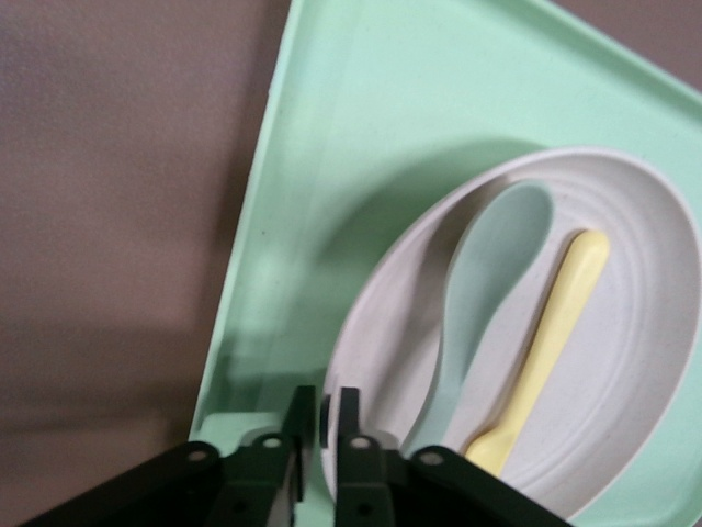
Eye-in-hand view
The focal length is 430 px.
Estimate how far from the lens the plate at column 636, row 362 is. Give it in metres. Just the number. 0.221
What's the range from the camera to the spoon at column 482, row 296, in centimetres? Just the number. 16.4
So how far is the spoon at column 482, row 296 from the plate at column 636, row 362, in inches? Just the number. 4.8
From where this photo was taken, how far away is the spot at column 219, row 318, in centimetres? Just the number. 14.5
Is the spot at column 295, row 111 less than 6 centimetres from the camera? Nope
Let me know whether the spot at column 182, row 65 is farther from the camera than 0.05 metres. Yep
